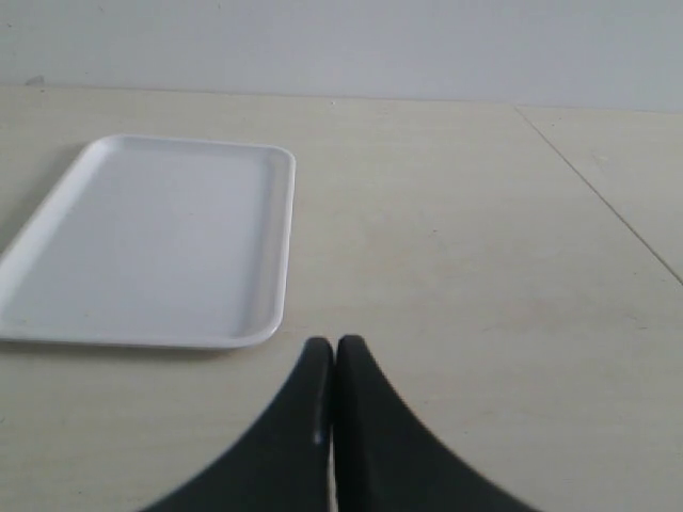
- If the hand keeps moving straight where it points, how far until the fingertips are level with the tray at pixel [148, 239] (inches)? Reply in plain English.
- In the pointing direction, the distance still to close between the jaws and the tray at pixel [148, 239] is 11.4 in.
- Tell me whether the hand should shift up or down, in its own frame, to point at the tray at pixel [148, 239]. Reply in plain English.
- To aim directly at the tray at pixel [148, 239], the end effector must shift, in its own frame, down.
